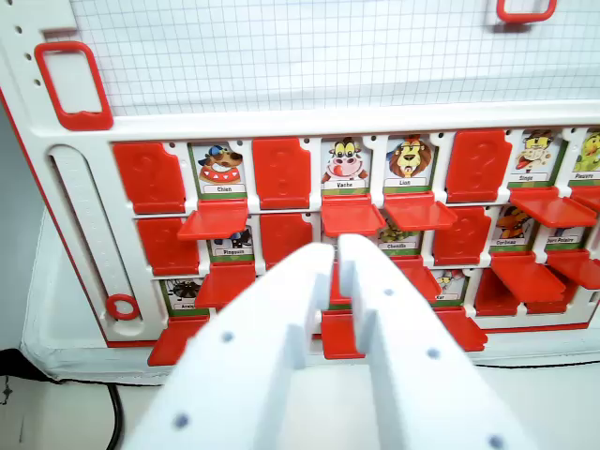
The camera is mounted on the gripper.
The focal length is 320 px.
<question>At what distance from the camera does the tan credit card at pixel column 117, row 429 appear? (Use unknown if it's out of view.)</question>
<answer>unknown</answer>
<question>How far is the surface at column 33, row 382 from where the picture was taken?</question>
<answer>Close to 21.9 cm.</answer>
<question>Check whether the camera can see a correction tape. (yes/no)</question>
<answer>no</answer>
<question>Does the photo show a gridded sheet? (yes/no)</question>
<answer>yes</answer>
<question>how far is it the red handle at pixel column 73, row 86 to the surface at column 451, row 119
(Use unknown if it's out of view.)</question>
<answer>It comes to 16.5 cm.</answer>
<question>Any Vache card in view? (yes/no)</question>
<answer>yes</answer>
<question>camera to the white board at pixel column 309, row 120 distance pls
(Use unknown if it's out of view.)</question>
<answer>Estimated at 14.8 cm.</answer>
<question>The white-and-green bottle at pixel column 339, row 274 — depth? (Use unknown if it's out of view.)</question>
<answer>unknown</answer>
